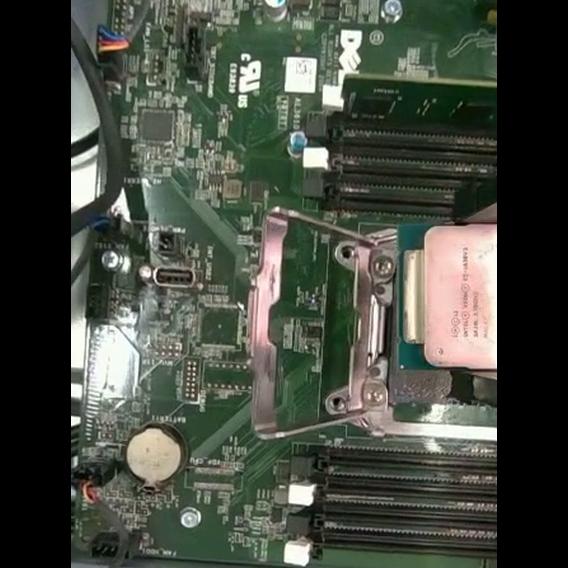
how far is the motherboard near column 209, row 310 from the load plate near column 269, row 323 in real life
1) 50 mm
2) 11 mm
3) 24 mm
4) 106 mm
3) 24 mm
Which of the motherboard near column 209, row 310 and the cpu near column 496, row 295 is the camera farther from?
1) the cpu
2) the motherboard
2) the motherboard
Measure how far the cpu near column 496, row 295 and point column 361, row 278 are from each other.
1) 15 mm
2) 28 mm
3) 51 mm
3) 51 mm
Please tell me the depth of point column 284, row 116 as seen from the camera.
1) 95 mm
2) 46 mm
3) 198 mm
3) 198 mm
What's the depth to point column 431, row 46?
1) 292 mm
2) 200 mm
2) 200 mm
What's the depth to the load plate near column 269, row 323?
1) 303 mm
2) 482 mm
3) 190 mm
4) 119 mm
3) 190 mm
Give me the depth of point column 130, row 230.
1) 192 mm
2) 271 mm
1) 192 mm
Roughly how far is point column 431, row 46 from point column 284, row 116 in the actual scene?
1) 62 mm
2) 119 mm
1) 62 mm
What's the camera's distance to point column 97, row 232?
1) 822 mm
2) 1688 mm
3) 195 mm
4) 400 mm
3) 195 mm
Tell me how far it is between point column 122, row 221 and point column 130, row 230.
6 mm
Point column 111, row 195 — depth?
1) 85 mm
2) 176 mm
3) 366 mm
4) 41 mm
2) 176 mm
